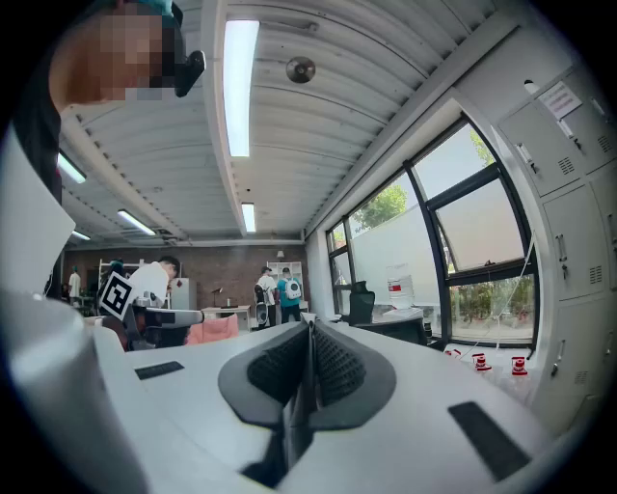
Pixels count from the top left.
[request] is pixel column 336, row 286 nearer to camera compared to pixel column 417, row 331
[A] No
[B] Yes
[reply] [A]
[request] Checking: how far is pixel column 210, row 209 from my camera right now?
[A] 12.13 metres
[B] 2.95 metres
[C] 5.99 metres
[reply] [B]
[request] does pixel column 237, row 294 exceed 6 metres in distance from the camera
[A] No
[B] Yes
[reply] [A]
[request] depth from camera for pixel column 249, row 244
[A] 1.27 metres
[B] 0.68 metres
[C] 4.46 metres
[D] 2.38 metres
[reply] [C]
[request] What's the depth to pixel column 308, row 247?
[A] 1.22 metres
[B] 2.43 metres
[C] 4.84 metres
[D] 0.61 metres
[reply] [C]
